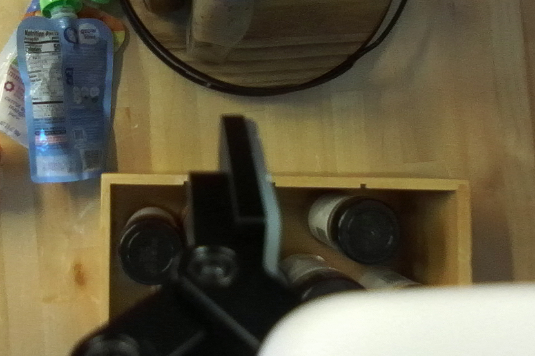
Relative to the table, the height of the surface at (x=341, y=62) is 2 cm.
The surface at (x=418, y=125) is 0 cm above the table.
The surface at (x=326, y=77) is 2 cm above the table.
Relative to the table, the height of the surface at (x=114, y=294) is 5 cm.
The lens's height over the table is 56 cm.
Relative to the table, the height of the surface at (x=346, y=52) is 2 cm.
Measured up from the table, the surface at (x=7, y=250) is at 0 cm.
